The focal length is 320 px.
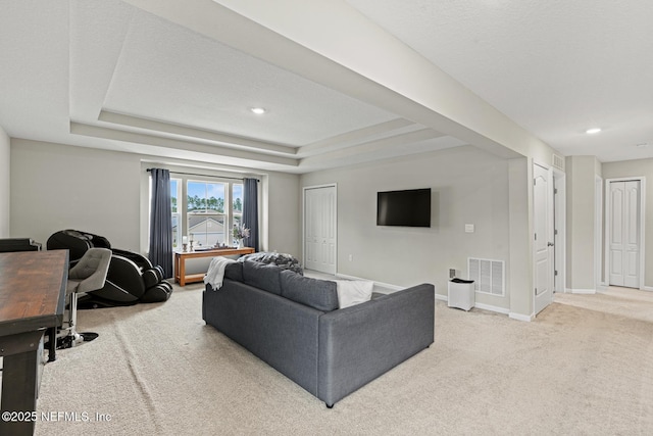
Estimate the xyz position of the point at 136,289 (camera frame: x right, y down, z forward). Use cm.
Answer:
(-269, 101, 447)

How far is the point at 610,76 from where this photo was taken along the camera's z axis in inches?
97.7

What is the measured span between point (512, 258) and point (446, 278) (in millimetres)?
1070

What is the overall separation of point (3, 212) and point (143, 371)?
3170 millimetres

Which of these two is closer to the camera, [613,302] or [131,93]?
[131,93]

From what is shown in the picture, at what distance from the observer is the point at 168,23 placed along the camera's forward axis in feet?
6.84

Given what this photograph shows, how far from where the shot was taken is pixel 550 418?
2.07m

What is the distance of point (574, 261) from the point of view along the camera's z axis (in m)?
5.43

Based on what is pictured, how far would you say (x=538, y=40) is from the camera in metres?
2.02

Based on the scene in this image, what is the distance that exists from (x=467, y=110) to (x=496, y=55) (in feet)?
1.94

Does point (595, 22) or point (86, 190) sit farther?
point (86, 190)

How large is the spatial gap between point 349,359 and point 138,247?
458 cm

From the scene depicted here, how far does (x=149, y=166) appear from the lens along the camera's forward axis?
573 cm

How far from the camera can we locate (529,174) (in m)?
3.96

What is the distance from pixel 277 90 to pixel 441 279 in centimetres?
370

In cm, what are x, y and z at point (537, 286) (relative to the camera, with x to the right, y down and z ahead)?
(285, 92, 427)

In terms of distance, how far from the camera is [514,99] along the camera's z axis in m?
2.99

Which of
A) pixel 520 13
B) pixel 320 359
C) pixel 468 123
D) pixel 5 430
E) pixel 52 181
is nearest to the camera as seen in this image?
pixel 5 430

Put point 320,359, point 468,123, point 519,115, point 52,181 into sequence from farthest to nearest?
1. point 52,181
2. point 519,115
3. point 468,123
4. point 320,359

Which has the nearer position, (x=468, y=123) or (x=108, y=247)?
(x=468, y=123)

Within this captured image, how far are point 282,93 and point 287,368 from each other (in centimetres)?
258

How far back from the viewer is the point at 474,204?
462 cm

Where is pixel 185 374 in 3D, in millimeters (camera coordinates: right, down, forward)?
(-1151, 1271, 2572)
